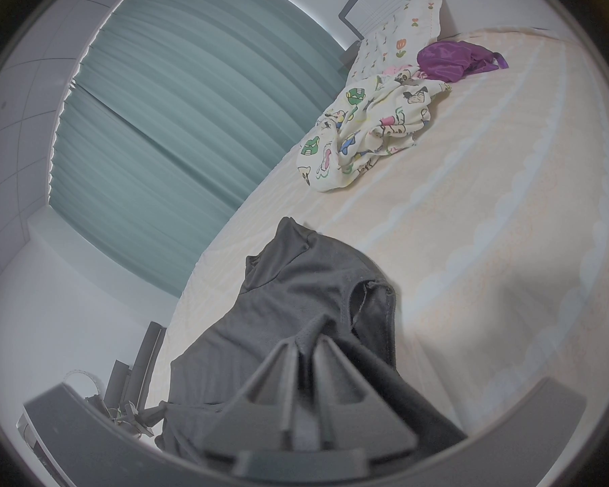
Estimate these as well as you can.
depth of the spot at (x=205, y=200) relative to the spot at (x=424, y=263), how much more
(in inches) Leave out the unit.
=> 52.0
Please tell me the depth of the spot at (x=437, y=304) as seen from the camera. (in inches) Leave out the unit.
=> 3.7
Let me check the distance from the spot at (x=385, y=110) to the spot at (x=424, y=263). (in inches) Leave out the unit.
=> 8.7
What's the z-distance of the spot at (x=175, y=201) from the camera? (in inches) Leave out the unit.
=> 54.5
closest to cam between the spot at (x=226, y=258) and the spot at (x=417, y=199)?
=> spot at (x=417, y=199)
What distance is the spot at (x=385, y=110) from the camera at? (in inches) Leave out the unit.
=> 7.8
